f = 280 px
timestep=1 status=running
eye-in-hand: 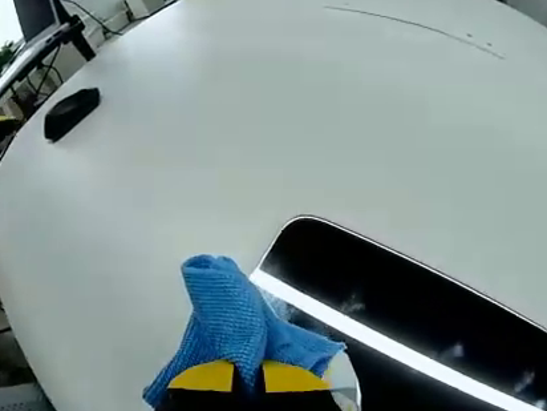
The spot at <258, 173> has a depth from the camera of 196 mm.
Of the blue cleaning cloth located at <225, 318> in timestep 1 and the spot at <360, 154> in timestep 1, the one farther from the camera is the spot at <360, 154> in timestep 1.
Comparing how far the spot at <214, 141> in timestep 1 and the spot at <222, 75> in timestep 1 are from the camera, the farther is the spot at <222, 75> in timestep 1.
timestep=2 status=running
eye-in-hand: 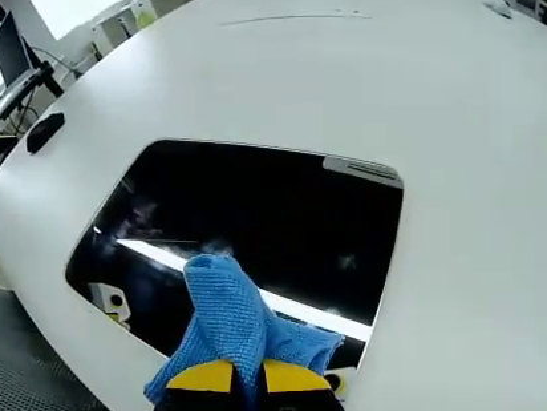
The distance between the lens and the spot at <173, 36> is 542 mm.
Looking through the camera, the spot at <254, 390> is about 80 mm away.
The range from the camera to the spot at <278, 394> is 68 mm.
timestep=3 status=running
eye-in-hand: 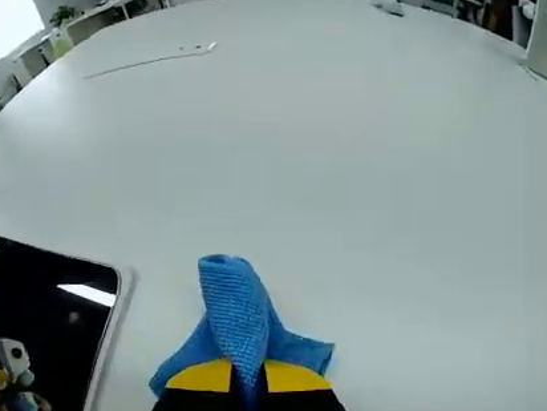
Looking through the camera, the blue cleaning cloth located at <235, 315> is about 97 mm away.
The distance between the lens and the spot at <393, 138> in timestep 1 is 199 mm.
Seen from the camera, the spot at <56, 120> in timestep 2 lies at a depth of 402 mm.
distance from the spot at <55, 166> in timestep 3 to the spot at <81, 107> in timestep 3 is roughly 146 mm
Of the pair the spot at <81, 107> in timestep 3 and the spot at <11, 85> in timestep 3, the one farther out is the spot at <11, 85> in timestep 3.
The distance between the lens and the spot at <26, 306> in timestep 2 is 175 mm.
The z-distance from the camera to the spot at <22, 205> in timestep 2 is 285 mm.
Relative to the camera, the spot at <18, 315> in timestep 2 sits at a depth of 176 mm.
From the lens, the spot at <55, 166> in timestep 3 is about 246 mm away.
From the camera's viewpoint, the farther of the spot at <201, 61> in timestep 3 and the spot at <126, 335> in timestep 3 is the spot at <201, 61> in timestep 3.
